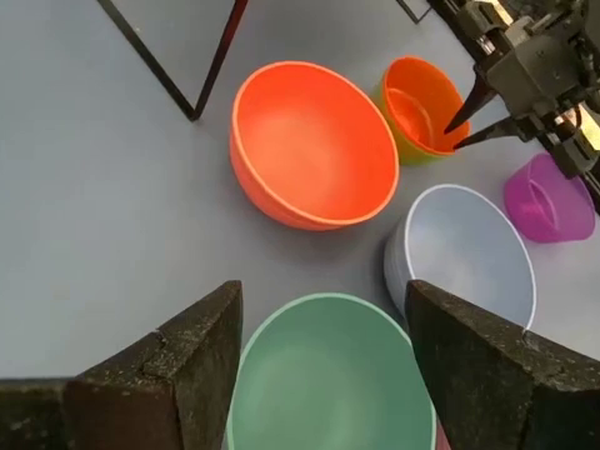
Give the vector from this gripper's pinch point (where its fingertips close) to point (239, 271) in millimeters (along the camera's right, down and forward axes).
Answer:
(-58, 19, 226)

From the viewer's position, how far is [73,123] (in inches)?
12.55

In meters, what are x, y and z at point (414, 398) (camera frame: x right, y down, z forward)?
(0.083, 0.126, 0.294)

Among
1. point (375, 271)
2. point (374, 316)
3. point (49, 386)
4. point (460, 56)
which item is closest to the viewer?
point (49, 386)

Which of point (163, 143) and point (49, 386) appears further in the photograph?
point (163, 143)

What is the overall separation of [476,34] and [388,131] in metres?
0.121

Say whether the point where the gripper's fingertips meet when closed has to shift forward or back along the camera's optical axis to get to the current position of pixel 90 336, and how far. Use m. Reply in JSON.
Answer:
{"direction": "forward", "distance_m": 0.162}

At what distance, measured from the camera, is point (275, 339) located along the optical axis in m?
0.291

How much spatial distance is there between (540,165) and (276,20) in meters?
0.385

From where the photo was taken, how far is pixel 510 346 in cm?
6.9

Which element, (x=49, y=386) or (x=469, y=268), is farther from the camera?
(x=469, y=268)

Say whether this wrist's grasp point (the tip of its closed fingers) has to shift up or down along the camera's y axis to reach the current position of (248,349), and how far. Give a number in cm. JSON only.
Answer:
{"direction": "down", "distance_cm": 5.4}

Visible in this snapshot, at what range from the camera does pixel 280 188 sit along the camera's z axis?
1.204 feet

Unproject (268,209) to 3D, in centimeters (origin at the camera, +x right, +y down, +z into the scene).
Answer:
(-2.5, -1.2, 31.7)

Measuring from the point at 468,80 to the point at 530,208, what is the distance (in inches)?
8.49

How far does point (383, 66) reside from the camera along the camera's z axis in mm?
518

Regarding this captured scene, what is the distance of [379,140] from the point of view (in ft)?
1.216

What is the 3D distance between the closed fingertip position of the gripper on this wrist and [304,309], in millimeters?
173

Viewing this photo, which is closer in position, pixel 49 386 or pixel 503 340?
pixel 49 386

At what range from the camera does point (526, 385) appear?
6.1 centimetres

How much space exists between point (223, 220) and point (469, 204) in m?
0.238

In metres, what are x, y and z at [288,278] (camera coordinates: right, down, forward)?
(-0.011, 0.046, 0.353)

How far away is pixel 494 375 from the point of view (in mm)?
69

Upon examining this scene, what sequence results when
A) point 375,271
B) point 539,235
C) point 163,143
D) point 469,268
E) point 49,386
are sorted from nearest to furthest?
point 49,386
point 163,143
point 375,271
point 469,268
point 539,235

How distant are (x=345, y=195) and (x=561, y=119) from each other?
199 millimetres

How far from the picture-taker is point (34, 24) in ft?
1.097

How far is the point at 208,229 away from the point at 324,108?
0.512 ft
